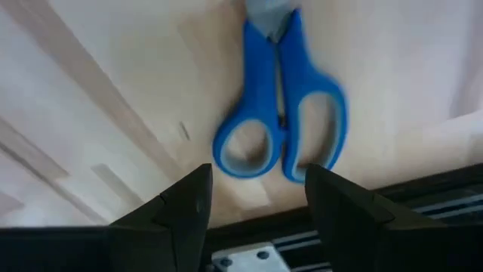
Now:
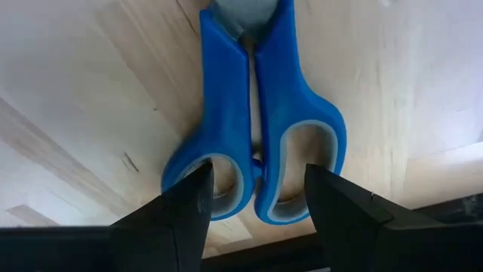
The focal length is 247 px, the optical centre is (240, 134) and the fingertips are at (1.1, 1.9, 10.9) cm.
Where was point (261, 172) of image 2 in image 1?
[285, 136]
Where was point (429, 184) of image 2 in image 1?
[419, 155]
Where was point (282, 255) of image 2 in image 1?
[298, 219]
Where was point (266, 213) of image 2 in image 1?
[290, 172]
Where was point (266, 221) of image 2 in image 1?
[291, 179]
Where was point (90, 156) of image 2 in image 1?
[157, 125]
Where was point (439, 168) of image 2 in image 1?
[426, 140]
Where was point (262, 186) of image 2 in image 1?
[286, 149]
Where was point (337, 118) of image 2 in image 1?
[338, 90]
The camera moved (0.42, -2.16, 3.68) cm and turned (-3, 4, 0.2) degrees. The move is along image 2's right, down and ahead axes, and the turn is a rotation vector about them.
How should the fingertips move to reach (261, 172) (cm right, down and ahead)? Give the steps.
In image 1: (285, 136)
Lens distortion: small
Without the rotation = (285, 136) rotated by (3, -4, -0.2) degrees = (267, 123)
Disparity in y = 123 - 172 = -49 px
Pixels from centre = 123 - 134 = -11 px
Depth = (focal length · move down - pixels from centre · move ahead) / disparity = (247 · (-2.16) - (-11) · 3.68) / (-49) = (-533.52 - (-40.48)) / (-49) = -493.04 / (-49) = 10.1 cm
Right of the camera = (x - centre x) · depth / focal length = (261 - 240) · 10.1 / 247 = 0.9 cm
Down from the camera = (y - centre y) · depth / focal length = (172 - 134) · 10.1 / 247 = 1.6 cm
Offset = (right, down, depth) - fingertips = (0.9, 1.6, 10.1) - (1.1, 1.9, 10.9) = (-0.2, -0.3, -0.8) cm
Between the fingers? yes
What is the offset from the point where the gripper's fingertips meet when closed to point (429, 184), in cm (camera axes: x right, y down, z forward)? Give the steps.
In image 1: (419, 155)
Lens distortion: small
Without the rotation = (419, 155) rotated by (3, -4, -0.2) degrees = (394, 141)
Disparity in y = 141 - 184 = -43 px
Pixels from centre = 141 - 134 = 7 px
Depth = (focal length · move down - pixels from centre · move ahead) / disparity = (247 · (-2.16) - 7 · 3.68) / (-43) = (-533.52 - 25.76) / (-43) = -559.28 / (-43) = 13.0 cm
Right of the camera ≈ 10.2 cm
Down from the camera ≈ 2.7 cm
Offset = (right, down, depth) - fingertips = (10.2, 2.7, 13.0) - (1.1, 1.9, 10.9) = (9.1, 0.8, 2.1) cm
Between the fingers? no
